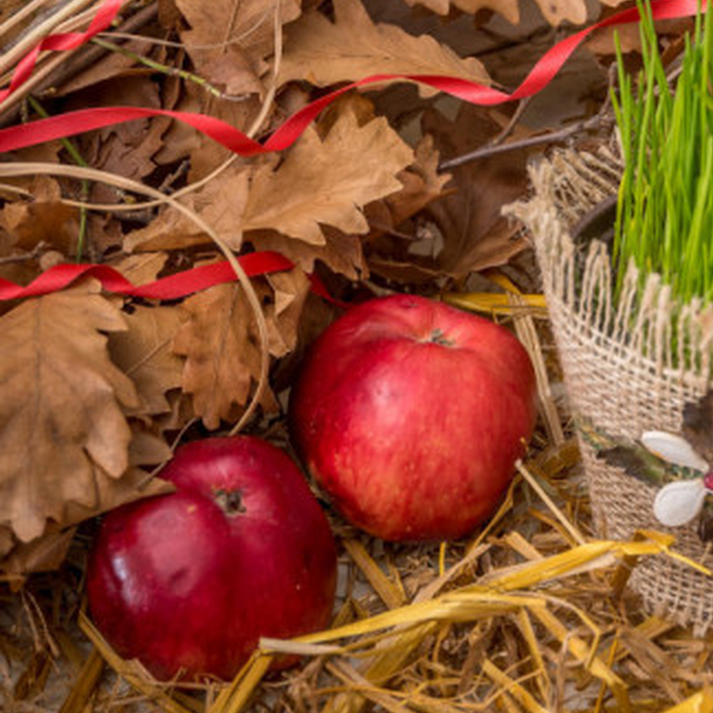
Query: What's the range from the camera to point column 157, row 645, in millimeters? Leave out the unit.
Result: 677
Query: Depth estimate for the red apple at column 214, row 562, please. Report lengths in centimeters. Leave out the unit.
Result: 67.7
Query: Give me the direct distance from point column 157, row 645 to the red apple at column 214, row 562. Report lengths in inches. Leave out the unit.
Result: 1.2
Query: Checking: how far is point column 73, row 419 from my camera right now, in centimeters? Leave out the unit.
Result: 68.4
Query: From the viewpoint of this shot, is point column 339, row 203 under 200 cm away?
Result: yes
